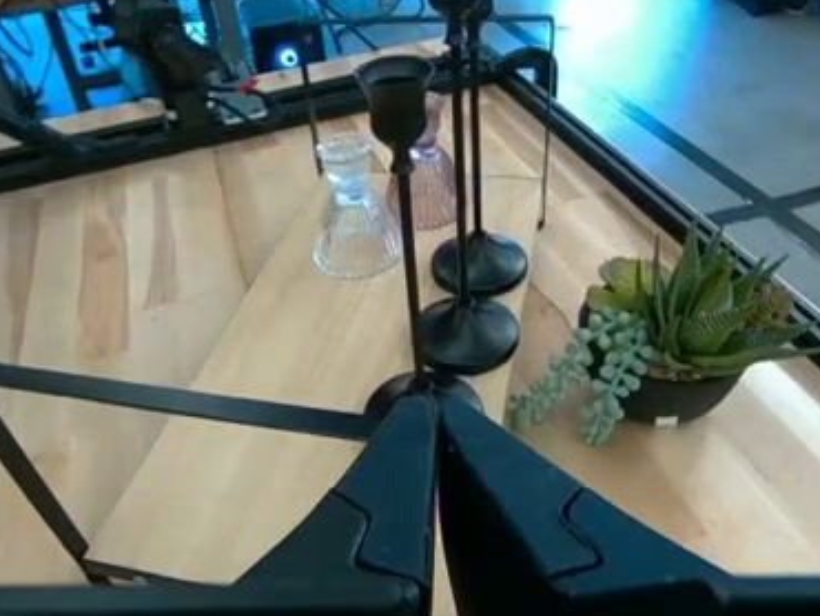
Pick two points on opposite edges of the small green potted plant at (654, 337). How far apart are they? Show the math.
Real span ≈ 15.6 cm
Endpoints: (529, 388), (782, 287)
Span in pixels = sqrt((782 - 529)^2 + (388 - 287)^2) = 272 px
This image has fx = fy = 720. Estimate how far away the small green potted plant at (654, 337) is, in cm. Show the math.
Depth = focal length * real span / span in pixels = 720 * 15.6 / 272 = 41.3 cm
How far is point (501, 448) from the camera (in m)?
0.086
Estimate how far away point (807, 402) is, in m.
0.453
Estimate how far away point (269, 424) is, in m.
0.244
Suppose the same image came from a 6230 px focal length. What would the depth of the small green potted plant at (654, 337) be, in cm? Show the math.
Depth = focal length * real span / span in pixels = 6230 * 15.6 / 272 = 357.3 cm
